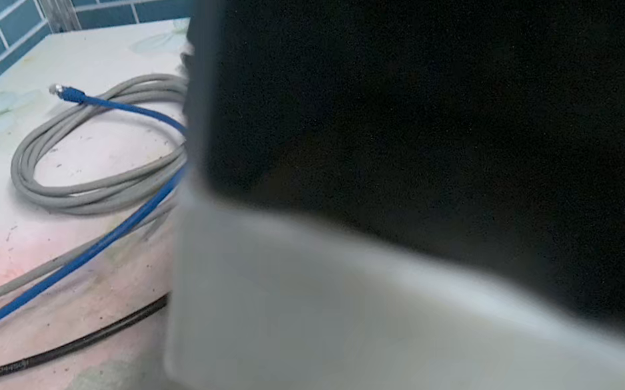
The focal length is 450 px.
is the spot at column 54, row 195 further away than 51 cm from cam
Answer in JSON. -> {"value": false}
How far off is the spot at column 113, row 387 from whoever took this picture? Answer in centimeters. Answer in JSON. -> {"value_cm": 21.8}
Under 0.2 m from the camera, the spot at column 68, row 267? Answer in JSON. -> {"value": false}
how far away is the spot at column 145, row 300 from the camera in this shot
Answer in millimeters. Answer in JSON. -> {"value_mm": 263}
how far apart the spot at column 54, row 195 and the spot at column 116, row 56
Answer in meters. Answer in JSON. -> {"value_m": 0.291}
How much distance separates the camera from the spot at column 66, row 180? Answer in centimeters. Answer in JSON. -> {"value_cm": 37.3}
